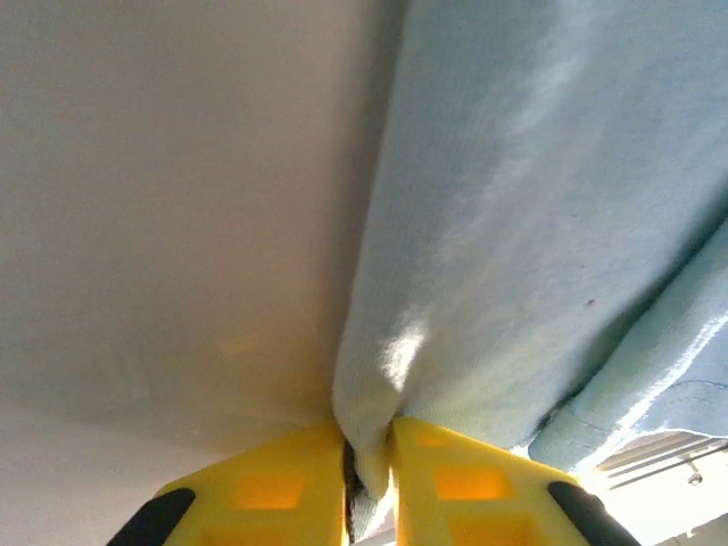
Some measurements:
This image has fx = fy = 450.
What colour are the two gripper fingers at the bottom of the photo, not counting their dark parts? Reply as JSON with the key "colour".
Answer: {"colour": "yellow"}
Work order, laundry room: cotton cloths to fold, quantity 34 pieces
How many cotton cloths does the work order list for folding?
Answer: 34 pieces
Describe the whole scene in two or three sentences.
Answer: A close-up view shows a pale blue-grey piece of fabric hanging in folds on the right, with its lower edge pinched between two yellow gripper fingers. A plain, smooth greyish-beige surface fills the left side. Bright light comes in at the bottom right corner.
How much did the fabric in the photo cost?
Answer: The photo can't show what the fabric cost, so I can't tell.
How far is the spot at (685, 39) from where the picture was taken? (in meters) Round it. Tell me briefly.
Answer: It's roughly 0.06 metres from the lens.
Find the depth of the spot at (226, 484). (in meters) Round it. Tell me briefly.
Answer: Somewhere near 0.07 metres.
